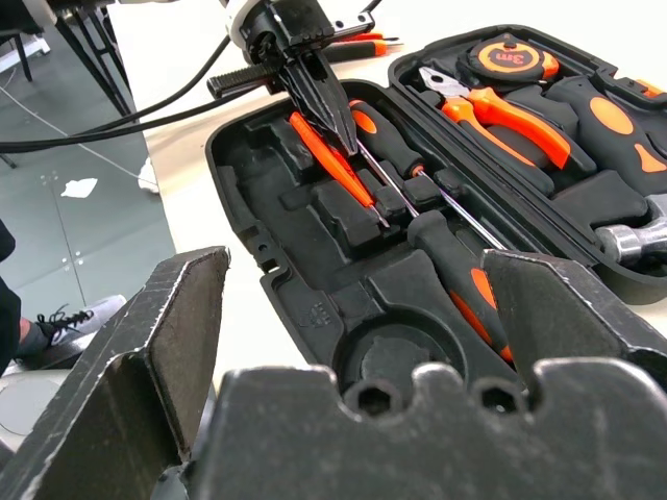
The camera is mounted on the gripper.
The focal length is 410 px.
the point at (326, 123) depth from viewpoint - 26.9 cm
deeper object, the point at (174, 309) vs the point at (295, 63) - The point at (295, 63)
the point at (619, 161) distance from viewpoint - 24.4 cm
